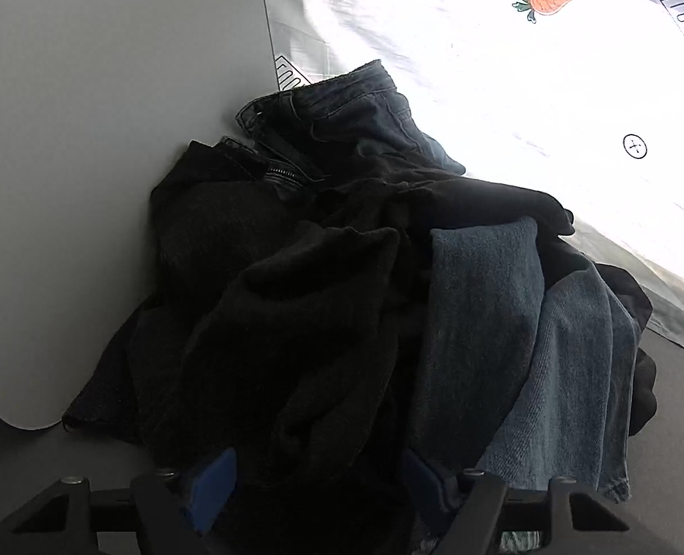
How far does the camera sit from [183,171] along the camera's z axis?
0.331 metres

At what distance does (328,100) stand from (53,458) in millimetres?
383

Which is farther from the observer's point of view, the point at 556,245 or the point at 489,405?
the point at 556,245

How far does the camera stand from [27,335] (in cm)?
24.8

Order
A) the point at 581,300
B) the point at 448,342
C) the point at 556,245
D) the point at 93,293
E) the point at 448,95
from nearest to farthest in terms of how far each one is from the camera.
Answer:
the point at 448,342 → the point at 581,300 → the point at 556,245 → the point at 93,293 → the point at 448,95

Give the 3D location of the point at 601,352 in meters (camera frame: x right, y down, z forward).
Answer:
(0.152, 0.037, 0.212)

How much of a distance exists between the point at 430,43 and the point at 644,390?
39.9 centimetres

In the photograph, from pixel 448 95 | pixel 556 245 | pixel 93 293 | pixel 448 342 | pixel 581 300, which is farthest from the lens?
pixel 448 95

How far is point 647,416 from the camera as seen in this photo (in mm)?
239

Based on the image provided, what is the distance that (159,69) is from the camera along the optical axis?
29.2cm

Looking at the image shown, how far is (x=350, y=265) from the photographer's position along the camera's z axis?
0.191 meters

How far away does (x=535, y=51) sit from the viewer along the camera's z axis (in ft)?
1.203

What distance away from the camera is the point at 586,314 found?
0.223m

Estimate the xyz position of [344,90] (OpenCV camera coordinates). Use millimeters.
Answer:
(4, -177, 371)

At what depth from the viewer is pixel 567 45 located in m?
0.341

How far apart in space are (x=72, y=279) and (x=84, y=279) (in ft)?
0.034

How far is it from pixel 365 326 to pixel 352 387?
1.03 inches

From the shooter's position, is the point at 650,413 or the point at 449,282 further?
the point at 650,413

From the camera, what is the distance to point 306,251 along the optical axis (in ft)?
0.632

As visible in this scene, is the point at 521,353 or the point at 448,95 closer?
the point at 521,353

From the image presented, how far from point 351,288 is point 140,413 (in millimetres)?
157

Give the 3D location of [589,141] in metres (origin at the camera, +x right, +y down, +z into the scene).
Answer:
(0.263, -0.157, 0.385)

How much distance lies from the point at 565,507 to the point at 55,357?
13.13 inches
